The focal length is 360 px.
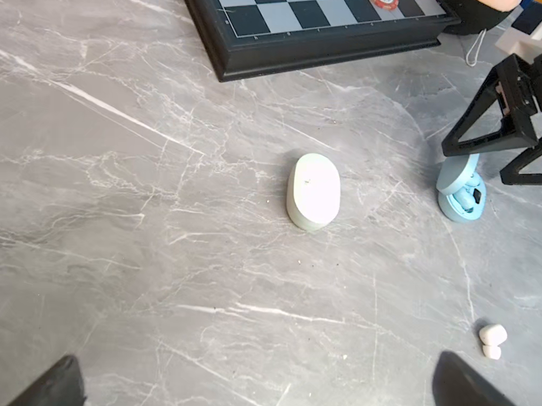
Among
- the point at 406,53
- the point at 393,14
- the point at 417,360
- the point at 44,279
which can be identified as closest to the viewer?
the point at 44,279

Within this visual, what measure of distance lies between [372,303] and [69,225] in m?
0.23

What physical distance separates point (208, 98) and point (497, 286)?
0.31 metres

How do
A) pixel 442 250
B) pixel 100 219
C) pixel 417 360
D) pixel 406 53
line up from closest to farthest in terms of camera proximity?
pixel 100 219, pixel 417 360, pixel 442 250, pixel 406 53

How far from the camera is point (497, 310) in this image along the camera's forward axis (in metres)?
0.33

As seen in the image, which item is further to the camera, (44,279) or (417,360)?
(417,360)

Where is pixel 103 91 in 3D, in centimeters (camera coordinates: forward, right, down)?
(29.0, -14.1, -8.8)

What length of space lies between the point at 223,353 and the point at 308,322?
0.218 feet

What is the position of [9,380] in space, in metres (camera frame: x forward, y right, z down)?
(0.207, -0.148, 0.093)

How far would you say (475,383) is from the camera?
0.09 metres

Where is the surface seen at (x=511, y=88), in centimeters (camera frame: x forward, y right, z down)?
(26.8, 17.9, -8.1)

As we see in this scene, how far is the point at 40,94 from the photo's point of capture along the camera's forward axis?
0.894 ft

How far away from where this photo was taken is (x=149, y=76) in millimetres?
310

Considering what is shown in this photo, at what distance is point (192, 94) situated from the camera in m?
0.32

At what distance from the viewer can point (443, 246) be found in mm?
340

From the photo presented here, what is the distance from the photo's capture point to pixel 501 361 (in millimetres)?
314

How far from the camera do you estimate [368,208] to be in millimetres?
331

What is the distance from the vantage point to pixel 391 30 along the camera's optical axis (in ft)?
1.29

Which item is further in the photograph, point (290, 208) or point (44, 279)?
point (290, 208)

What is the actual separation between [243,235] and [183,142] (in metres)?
0.09

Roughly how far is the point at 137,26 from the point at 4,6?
0.359 ft

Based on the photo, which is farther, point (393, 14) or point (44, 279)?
point (393, 14)

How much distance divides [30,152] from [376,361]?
0.957ft
